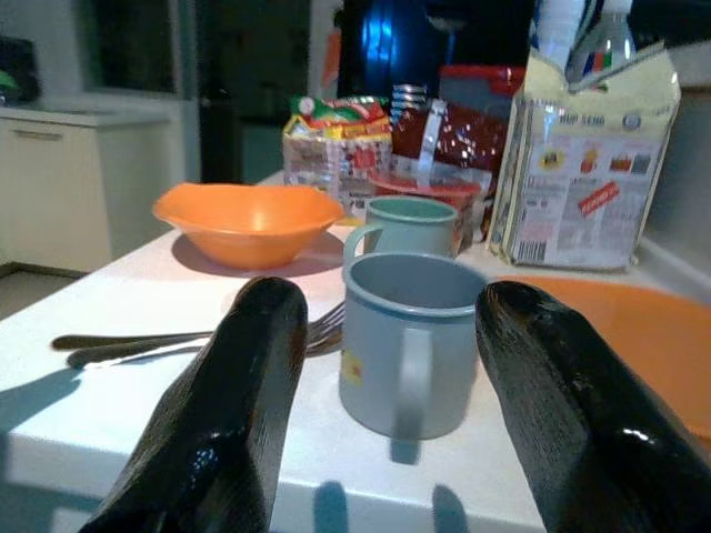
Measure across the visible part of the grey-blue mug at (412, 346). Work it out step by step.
True size ≈ 10.5 cm
Edges: (408, 439), (416, 255)
Size in pixels = √((416 - 408)² + (439 - 255)²) = 184 px
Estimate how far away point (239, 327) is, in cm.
7.6
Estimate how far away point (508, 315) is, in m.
0.084
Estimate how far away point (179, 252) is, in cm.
46.6
